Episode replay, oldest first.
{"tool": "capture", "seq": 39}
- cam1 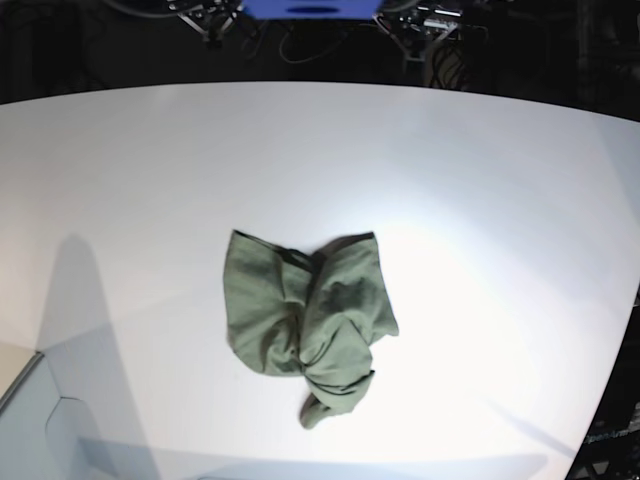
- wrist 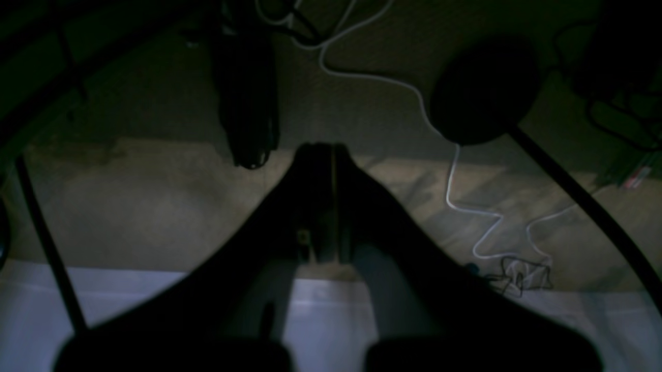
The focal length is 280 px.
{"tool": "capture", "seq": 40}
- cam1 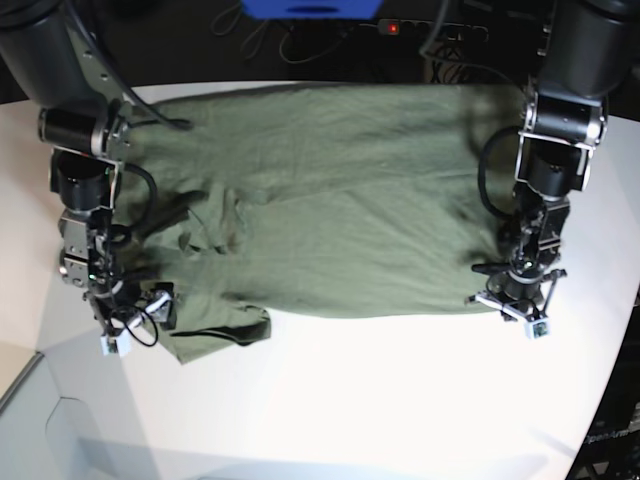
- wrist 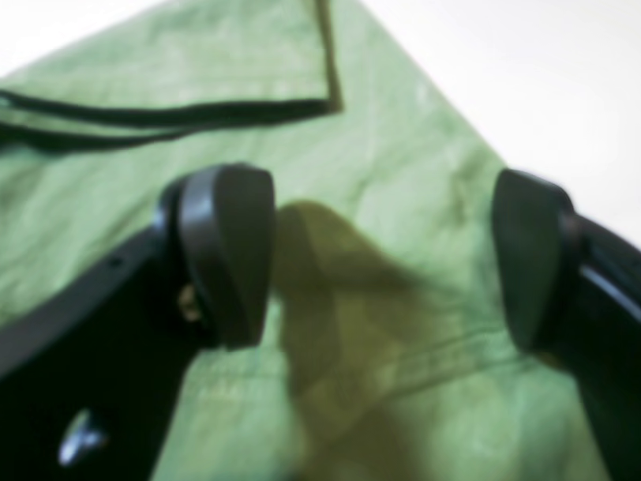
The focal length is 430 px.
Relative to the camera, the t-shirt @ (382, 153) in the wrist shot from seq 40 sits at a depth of 11 cm.
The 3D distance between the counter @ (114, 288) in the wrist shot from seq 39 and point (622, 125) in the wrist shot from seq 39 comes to 156 cm.
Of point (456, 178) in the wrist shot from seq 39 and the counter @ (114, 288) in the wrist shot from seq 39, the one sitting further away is the counter @ (114, 288) in the wrist shot from seq 39.
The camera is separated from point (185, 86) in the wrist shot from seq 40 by 13 cm.
